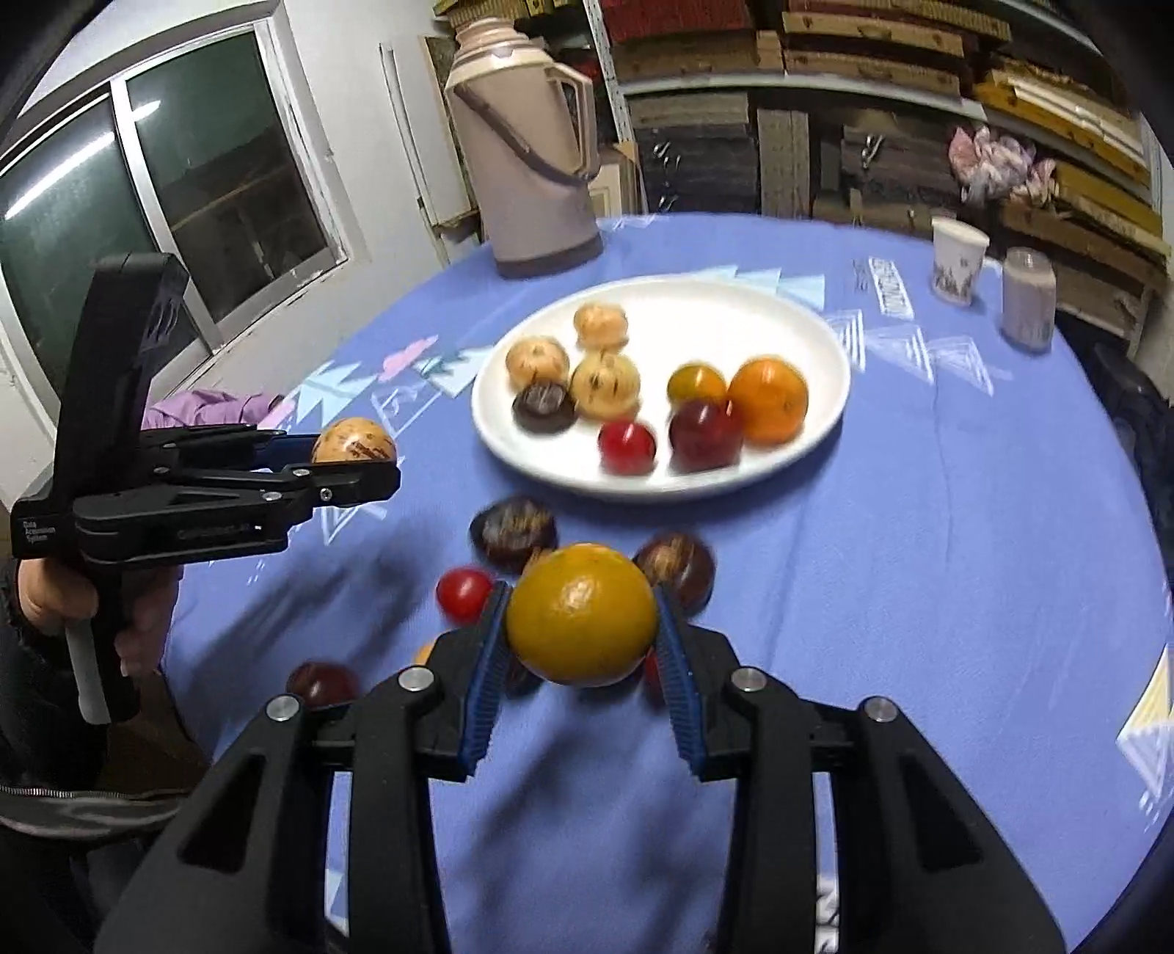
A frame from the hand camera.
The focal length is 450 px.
(1) What's the grasp width for the yellow-orange fruit? (in inches)
Solution: ~1.4 in
(2) Camera-to-white plate range? (in inches)
Solution: ~11.4 in
(3) Report the depth value at the yellow-orange fruit. (in inches)
Solution: ~4.0 in
